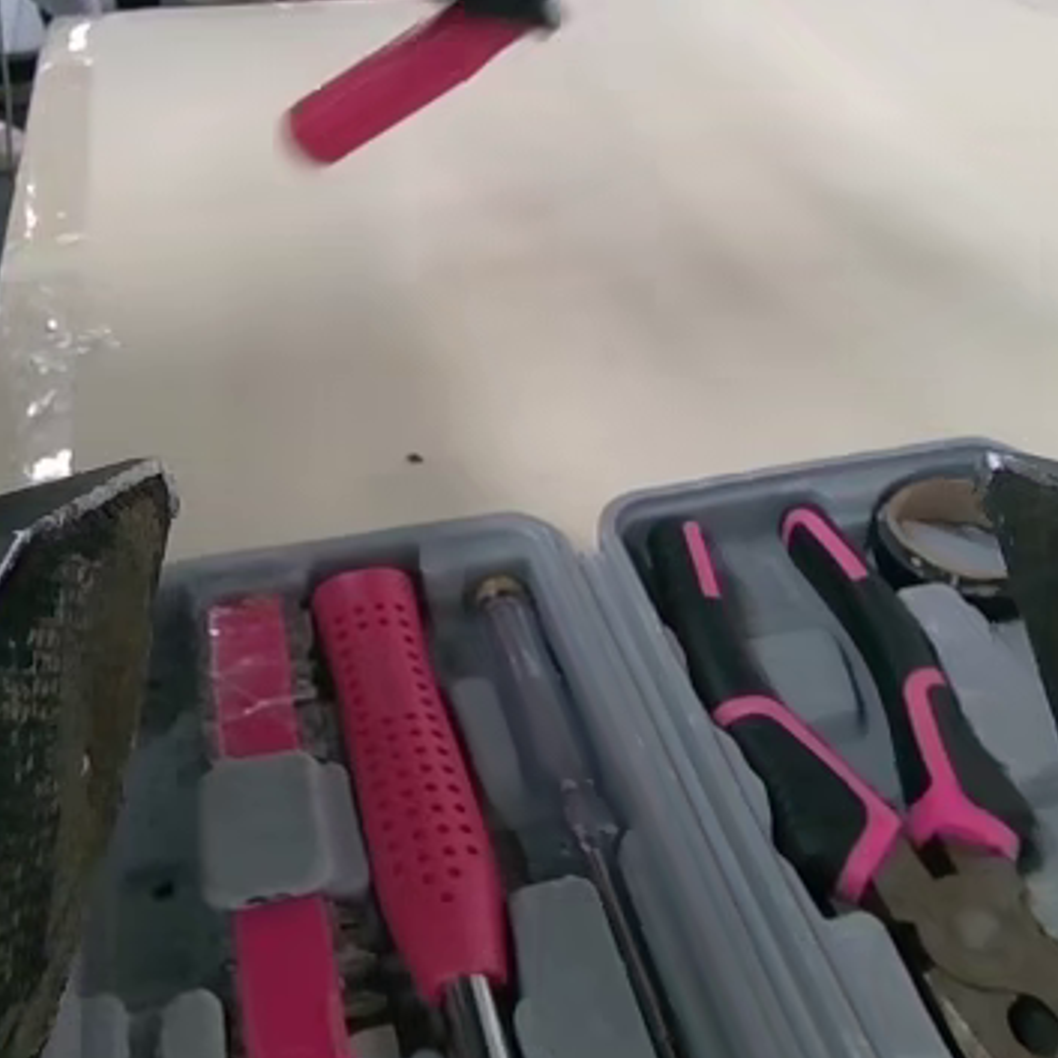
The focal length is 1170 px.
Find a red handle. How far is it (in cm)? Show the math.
Position in the image: (436, 58)
Edges: (299, 142), (497, 18)
Size in the image = √((497 − 299)² + (142 − 18)²) = 234 px
True size ≈ 7.3 cm
Depth = focal length × true size ÷ size in the image = 1170 × 7.3 ÷ 234 = 36.5 cm
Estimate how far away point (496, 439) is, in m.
0.340
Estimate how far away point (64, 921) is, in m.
0.073
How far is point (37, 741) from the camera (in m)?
0.071
